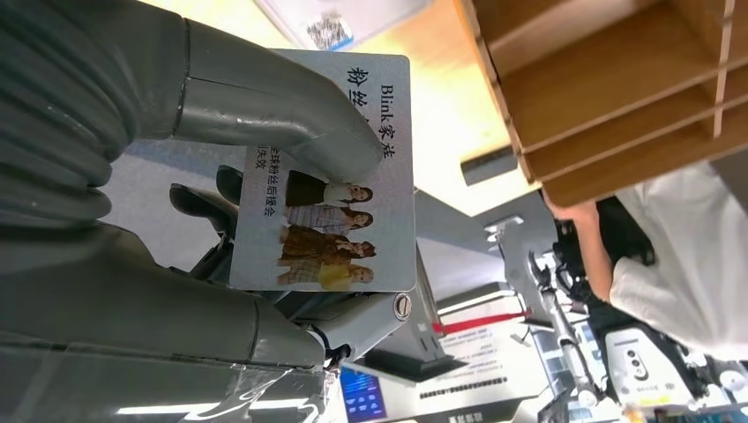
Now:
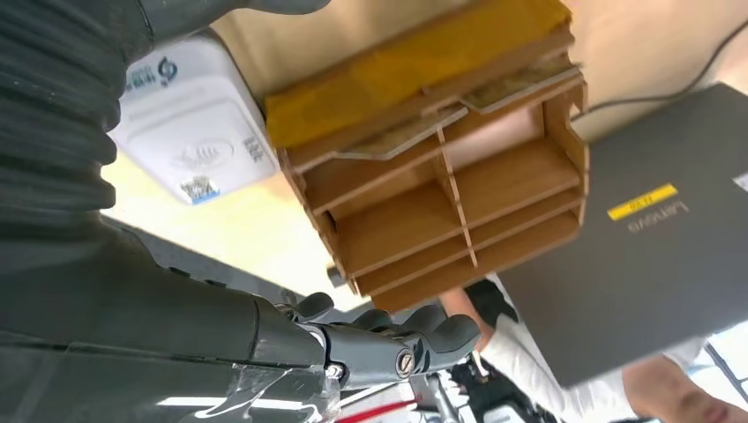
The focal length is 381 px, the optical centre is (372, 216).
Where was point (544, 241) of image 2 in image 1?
out of view
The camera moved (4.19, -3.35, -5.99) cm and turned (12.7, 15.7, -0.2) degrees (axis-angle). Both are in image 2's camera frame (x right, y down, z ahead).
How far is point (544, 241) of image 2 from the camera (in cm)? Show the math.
Match in image 1: out of view, so can't triangulate
Depth ≈ 32.4 cm
